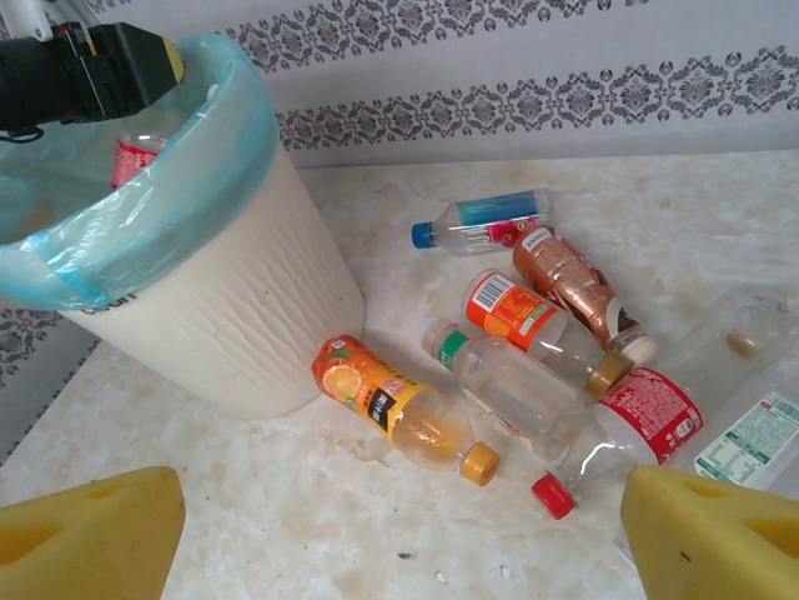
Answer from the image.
**Question:** is the orange-labelled bottle at pixel <524, 319> on the gripper's right side
**Answer:** yes

**Question:** Find the depth of the red-labelled bottle at pixel <631, 426>.
**Answer:** about 34.3 centimeters

**Question:** how much to nudge the hand left or right for the orange juice bottle at pixel <406, 405>
**Answer:** 0.6 centimeters to the right

**Question:** Robot, is the brown bottle at pixel <574, 281> under 20 centimeters from your finger tips?
**Answer:** no

**Question:** Could you tell me how far to the left or right the red-labelled bottle at pixel <631, 426> is from the fingers?
**Answer:** 16.3 centimeters to the right

